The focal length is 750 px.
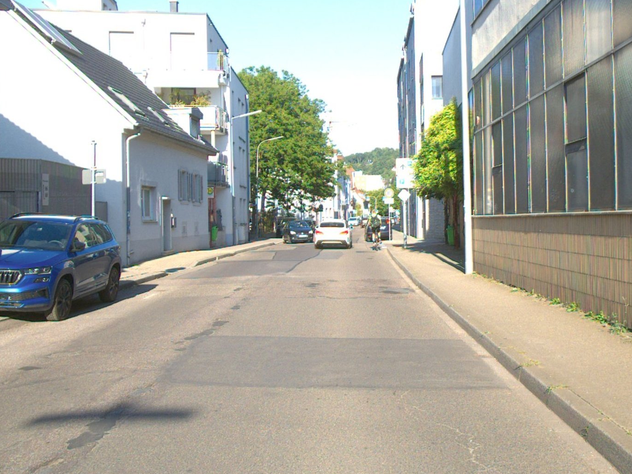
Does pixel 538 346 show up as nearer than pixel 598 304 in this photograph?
Yes

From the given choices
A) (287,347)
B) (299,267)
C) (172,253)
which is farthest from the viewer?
(172,253)

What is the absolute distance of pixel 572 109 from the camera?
11.0 metres

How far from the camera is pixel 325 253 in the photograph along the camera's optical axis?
3287cm

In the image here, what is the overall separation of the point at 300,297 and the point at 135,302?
138 inches

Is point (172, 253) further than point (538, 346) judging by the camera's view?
Yes

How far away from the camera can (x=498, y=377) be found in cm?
758

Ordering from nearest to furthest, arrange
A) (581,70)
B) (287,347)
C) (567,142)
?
(287,347), (581,70), (567,142)

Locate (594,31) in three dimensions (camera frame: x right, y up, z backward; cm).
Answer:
(384, 270, -1006)

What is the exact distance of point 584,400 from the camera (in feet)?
19.5

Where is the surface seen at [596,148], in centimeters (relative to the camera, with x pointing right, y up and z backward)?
(382, 115, -997)

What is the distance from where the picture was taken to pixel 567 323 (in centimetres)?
965

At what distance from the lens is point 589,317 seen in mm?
9728

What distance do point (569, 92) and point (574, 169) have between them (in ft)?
3.68

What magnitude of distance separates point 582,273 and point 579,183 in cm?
135

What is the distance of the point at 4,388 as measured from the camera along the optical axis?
7.80m

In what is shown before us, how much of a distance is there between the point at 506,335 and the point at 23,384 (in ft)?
18.2

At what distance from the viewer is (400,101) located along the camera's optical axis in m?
70.2

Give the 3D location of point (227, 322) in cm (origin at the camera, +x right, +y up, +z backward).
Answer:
(-134, -124, -1147)

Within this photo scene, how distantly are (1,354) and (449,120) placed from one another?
74.9 ft

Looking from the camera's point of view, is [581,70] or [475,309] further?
[475,309]

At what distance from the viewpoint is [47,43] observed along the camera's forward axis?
85.7ft

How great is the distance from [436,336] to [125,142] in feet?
59.8
